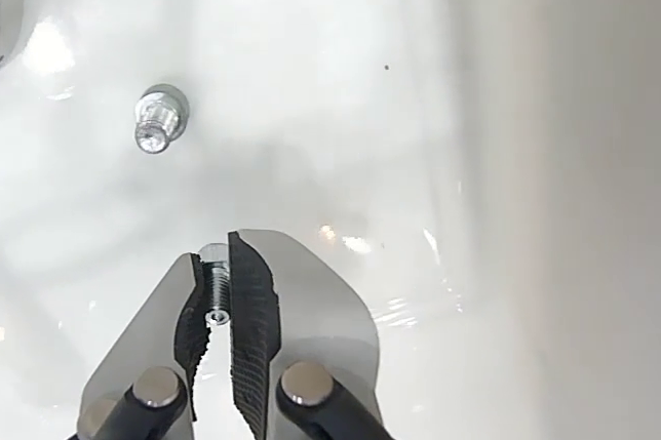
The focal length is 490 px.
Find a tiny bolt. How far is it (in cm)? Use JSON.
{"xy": [220, 292], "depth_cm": 12.4}
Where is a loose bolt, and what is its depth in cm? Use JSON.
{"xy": [161, 118], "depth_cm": 11.7}
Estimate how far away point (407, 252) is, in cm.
15.0
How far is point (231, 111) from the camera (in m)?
0.124
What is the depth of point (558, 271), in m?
0.127
